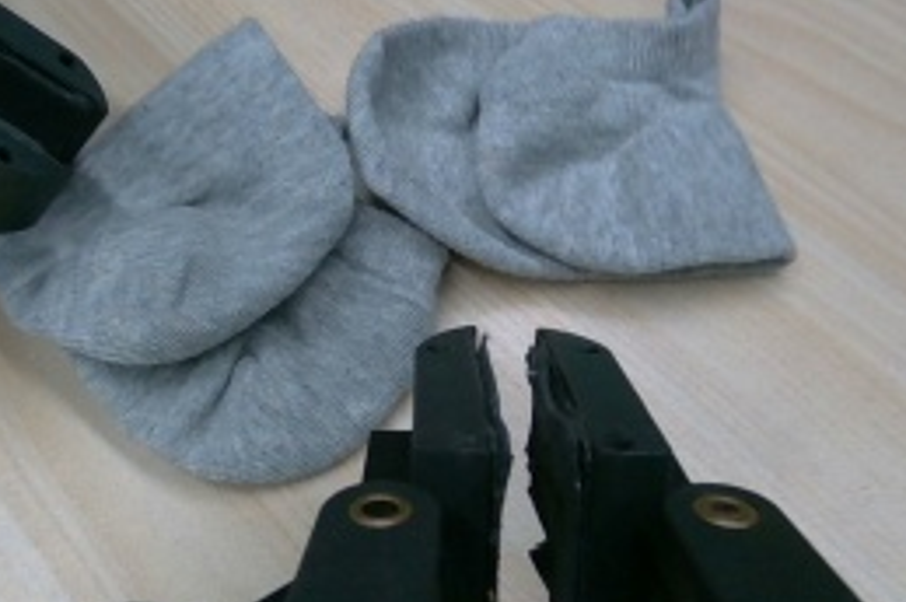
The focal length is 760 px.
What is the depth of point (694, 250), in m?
0.157
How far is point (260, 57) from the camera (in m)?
0.175
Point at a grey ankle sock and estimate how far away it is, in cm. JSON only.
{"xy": [190, 229], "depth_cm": 16.0}
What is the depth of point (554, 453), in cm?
7.8
